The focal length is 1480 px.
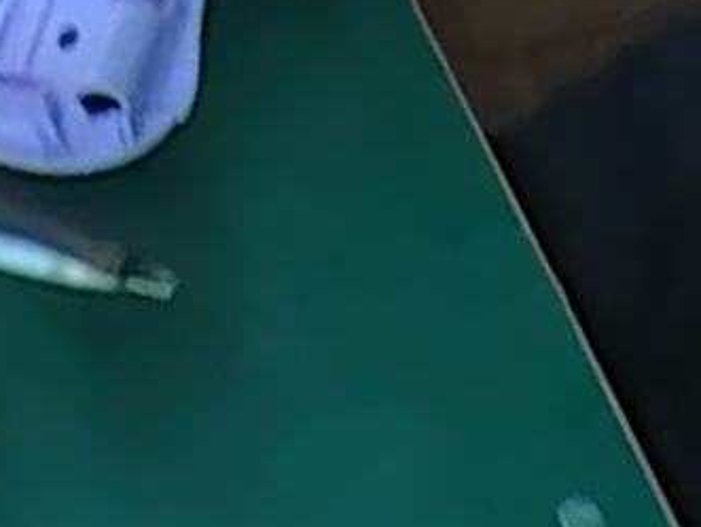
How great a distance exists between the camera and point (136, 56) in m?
0.385

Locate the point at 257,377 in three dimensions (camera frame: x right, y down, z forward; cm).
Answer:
(-2.3, 2.8, 36.3)

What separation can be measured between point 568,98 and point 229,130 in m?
0.172

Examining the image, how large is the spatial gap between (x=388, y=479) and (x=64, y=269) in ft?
0.336

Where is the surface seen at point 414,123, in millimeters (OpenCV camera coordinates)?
(17, -38, 404)

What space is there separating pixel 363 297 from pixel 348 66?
2.83 inches

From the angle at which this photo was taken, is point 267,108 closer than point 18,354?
No

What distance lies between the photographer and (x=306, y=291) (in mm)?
377

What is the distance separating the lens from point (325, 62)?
412 millimetres

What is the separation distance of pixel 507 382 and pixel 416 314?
0.030 metres

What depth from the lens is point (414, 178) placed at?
396 millimetres

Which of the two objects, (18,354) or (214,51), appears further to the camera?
(214,51)

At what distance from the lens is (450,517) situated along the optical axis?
340mm

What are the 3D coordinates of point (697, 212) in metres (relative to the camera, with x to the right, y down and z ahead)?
(0.106, -0.016, 0.451)

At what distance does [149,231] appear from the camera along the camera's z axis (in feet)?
1.218

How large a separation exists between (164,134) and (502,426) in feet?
0.379

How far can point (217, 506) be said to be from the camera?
343 millimetres

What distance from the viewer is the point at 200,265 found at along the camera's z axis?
37.3cm

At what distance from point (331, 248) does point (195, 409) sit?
0.057 m

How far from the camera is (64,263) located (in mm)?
284
